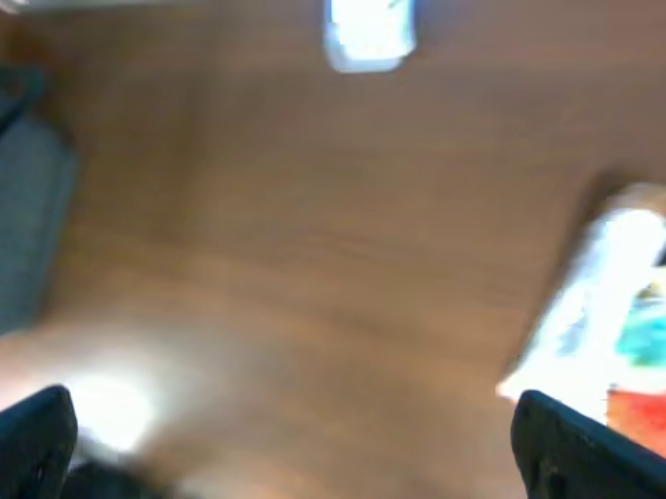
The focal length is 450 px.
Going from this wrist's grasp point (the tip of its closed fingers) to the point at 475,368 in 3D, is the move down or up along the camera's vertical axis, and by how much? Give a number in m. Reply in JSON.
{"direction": "down", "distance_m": 0.088}

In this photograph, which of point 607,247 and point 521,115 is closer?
point 607,247

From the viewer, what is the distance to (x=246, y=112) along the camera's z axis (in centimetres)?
64.5

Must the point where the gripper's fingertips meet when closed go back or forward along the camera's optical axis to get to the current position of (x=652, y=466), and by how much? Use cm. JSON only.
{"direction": "back", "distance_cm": 2.7}

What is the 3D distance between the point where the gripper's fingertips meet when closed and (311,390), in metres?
0.447

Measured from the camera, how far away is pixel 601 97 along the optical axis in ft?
1.662

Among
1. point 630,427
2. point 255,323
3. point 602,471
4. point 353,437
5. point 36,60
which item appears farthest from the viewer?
point 36,60

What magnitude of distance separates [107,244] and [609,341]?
25.63 inches

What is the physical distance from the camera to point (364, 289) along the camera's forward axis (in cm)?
53.1

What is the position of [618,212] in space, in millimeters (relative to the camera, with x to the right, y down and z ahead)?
(269, -35, 450)

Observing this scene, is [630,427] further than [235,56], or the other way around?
[235,56]

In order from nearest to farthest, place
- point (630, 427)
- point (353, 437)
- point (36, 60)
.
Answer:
point (630, 427), point (353, 437), point (36, 60)

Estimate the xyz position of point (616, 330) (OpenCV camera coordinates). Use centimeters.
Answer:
(25.9, 7.5, 43.6)

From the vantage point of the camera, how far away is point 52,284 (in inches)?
26.80

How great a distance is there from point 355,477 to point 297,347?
15.4cm

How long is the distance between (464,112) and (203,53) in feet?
1.376

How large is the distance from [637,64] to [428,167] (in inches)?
9.27

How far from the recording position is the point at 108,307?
637 mm

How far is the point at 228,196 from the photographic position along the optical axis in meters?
0.620

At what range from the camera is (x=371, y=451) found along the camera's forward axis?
488 millimetres

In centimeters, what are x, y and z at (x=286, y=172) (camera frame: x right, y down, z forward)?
(-6.4, -10.3, 60.1)

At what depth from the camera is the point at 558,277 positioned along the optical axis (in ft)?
1.567

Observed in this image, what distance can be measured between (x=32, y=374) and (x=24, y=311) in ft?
0.330

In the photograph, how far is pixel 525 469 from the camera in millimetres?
95

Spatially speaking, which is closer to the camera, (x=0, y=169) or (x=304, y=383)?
(x=304, y=383)

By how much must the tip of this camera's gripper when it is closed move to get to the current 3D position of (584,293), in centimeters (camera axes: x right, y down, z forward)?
(23.6, 0.5, 33.5)

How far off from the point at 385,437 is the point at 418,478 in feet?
0.164
